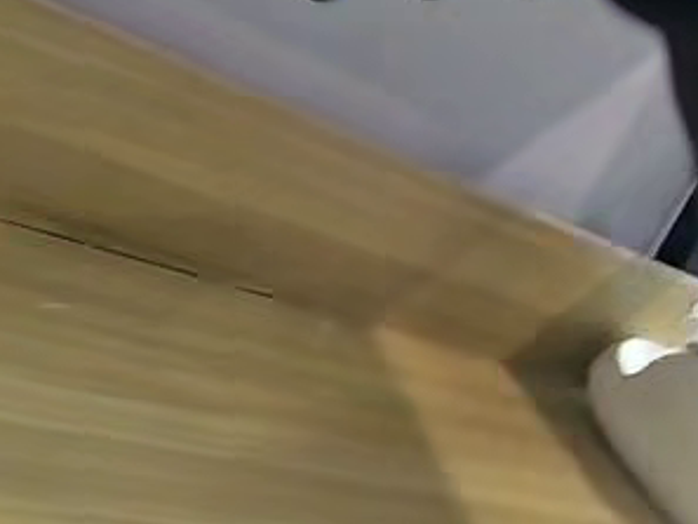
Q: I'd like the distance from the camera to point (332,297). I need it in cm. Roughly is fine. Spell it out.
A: forty-five centimetres
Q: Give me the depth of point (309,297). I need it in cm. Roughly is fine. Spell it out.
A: forty-four centimetres
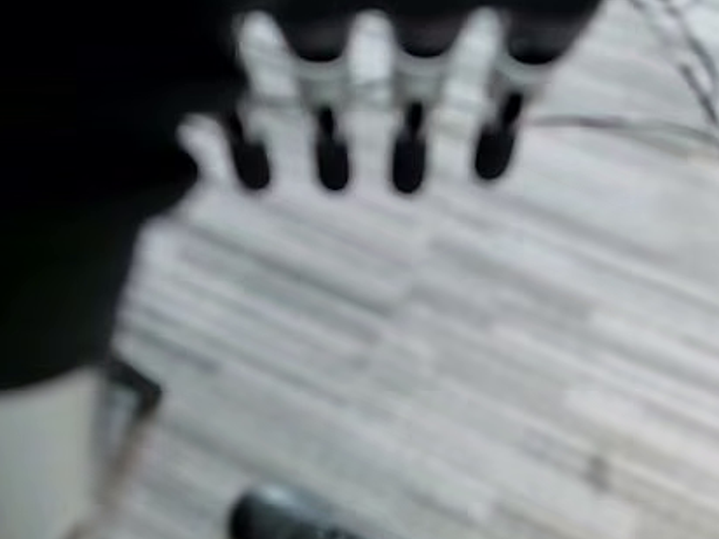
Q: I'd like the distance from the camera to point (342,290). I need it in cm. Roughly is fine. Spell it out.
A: sixty-nine centimetres
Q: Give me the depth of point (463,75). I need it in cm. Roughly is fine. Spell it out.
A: eighty-six centimetres
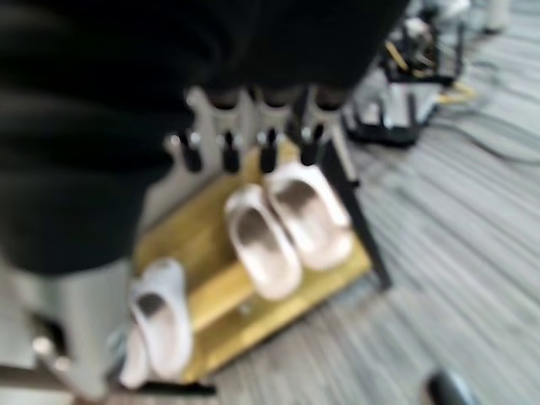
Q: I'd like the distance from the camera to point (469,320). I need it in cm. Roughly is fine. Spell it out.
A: fifty-four centimetres
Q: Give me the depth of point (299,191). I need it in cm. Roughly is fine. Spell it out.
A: forty-two centimetres
